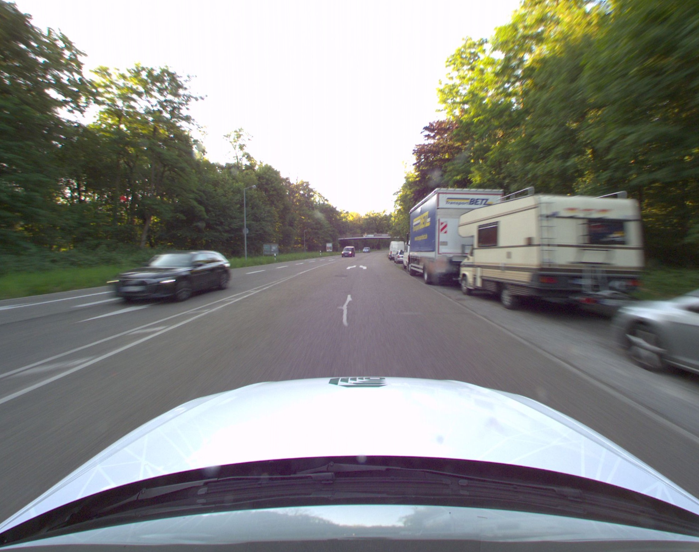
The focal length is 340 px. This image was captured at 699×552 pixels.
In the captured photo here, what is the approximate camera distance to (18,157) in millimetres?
17877

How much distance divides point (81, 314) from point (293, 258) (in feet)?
117

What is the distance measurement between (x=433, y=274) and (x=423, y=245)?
1570 mm

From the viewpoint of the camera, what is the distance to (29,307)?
906cm

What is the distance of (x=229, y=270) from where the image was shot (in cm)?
1353

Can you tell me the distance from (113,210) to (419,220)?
2900 centimetres

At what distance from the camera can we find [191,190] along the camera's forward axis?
32808 millimetres

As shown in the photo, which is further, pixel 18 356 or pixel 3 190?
pixel 3 190

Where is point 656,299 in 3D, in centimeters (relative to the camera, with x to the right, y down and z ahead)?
(412, 29, 461)

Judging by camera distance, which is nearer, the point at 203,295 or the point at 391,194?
the point at 203,295

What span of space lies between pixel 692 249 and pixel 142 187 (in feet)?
140

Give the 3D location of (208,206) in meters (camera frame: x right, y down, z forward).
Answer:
(-14.40, -7.12, 34.77)

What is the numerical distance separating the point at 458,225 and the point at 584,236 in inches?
192

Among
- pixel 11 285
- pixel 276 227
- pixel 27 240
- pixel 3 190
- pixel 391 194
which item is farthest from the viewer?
pixel 391 194

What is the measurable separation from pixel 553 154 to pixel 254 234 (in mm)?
34611

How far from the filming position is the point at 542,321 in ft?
24.6

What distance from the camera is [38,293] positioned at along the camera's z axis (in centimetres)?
1200

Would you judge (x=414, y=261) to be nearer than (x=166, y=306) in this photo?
No

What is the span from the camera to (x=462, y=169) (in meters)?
23.0

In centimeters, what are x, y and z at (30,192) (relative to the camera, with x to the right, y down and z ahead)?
(-1827, -478, 1956)

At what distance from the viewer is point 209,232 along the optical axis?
35740 millimetres

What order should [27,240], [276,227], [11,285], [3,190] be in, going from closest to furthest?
[11,285]
[3,190]
[27,240]
[276,227]

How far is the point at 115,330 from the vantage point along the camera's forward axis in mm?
6510
